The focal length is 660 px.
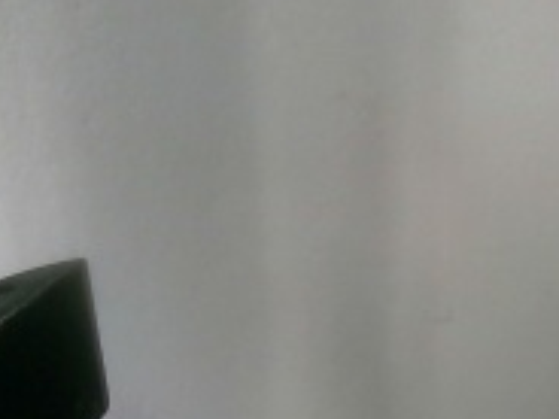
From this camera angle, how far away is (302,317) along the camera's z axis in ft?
0.732

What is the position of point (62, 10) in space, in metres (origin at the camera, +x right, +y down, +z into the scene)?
(-0.062, -0.057, 0.204)

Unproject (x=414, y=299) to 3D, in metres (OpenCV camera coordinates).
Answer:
(0.046, 0.030, 0.218)

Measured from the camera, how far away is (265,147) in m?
0.209

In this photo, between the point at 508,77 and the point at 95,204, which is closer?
the point at 508,77

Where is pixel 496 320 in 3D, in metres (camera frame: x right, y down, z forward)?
(0.075, 0.038, 0.218)

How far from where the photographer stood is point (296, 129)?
0.678 ft

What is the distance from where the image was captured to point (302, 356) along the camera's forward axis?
22.7cm

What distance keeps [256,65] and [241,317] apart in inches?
3.25

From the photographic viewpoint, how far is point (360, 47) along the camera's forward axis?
0.199 m

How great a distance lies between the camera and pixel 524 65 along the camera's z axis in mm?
196

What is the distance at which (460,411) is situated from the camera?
22.8cm

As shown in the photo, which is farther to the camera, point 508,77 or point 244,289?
point 244,289

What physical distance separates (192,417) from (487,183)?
0.432 ft

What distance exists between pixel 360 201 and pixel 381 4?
0.060m

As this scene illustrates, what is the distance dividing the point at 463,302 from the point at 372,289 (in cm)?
3.1

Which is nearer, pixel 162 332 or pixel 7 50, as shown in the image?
pixel 7 50

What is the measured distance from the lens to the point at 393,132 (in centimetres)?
20.4

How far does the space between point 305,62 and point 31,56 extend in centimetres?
8.0

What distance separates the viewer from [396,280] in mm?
217

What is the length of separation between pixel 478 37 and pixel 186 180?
99 millimetres
